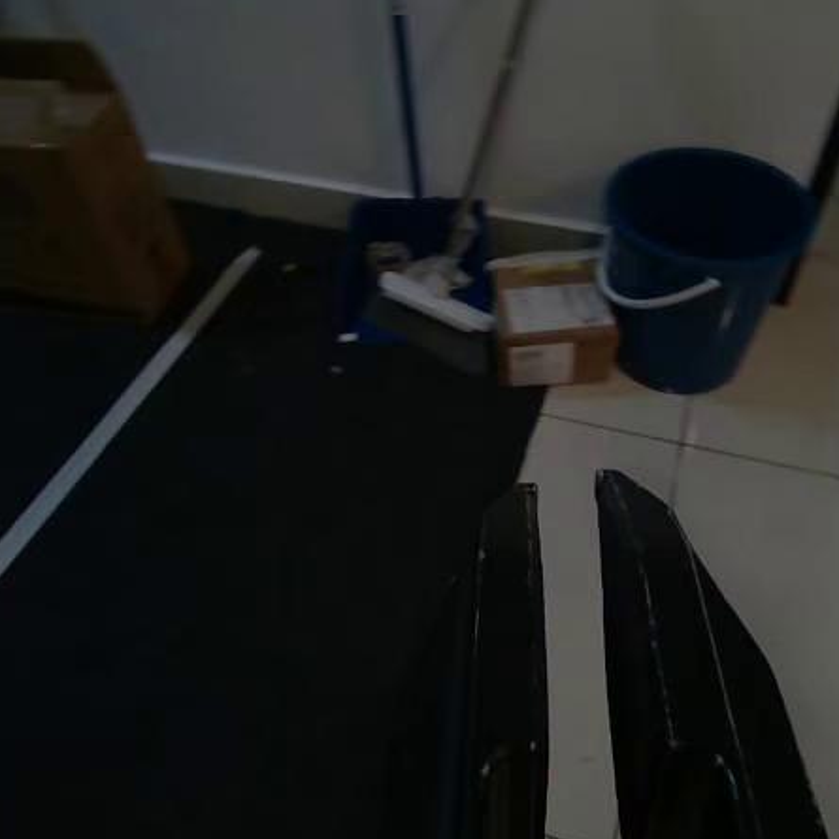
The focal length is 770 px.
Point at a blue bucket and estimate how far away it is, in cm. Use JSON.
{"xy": [706, 304], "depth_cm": 104.0}
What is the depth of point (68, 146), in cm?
103.4
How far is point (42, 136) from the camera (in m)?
1.04
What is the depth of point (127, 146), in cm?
114.1
